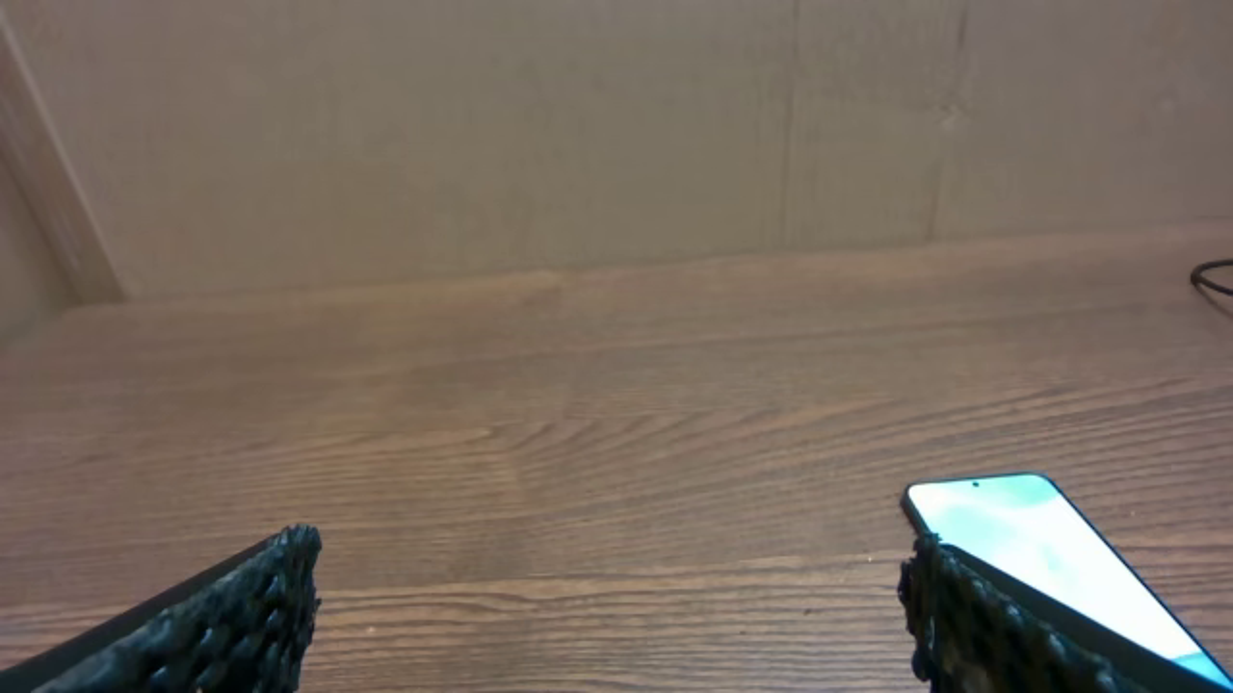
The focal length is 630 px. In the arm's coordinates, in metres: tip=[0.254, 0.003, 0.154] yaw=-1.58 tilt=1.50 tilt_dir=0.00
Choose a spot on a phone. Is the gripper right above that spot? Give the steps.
Phone: at (1004, 516)
Going straight down, the gripper lands: below the image
Error right in the image ≈ 0.177 m
Error up in the image ≈ 0.152 m
Image right, in the arm's axes = (cos(yaw), sin(yaw)) = (cos(-1.58), sin(-1.58)) = (-0.009, -1.000)
Image up, in the arm's axes = (-sin(yaw), cos(yaw)) = (1.000, -0.009)
Move = error right × image right + error up × image up = 0.177 × (-0.009, -1.000) + 0.152 × (1.000, -0.009) = (0.150, -0.178) m
New position = tip + move = (0.254, 0.003) + (0.150, -0.178) = (0.404, -0.175) m
Length of the move = √(0.150² + (-0.178)²) = 0.233 m
Lined up (within 0.02 m)? 0.233 ≥ 0.02, so no
